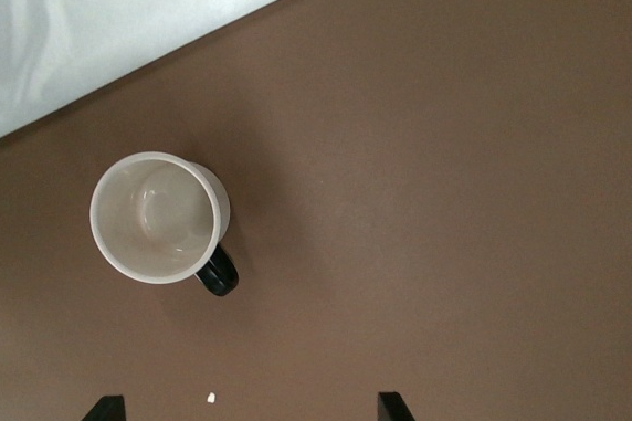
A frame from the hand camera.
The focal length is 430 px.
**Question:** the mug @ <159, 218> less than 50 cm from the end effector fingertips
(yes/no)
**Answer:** Yes.

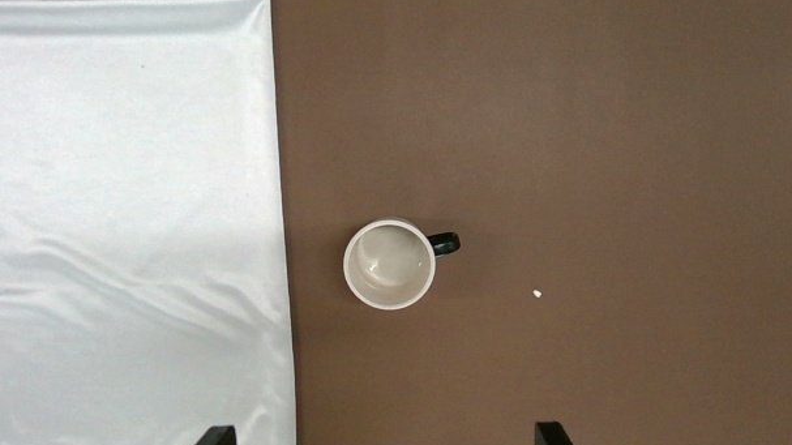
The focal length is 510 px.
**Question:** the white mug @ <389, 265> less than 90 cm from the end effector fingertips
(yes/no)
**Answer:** Yes.

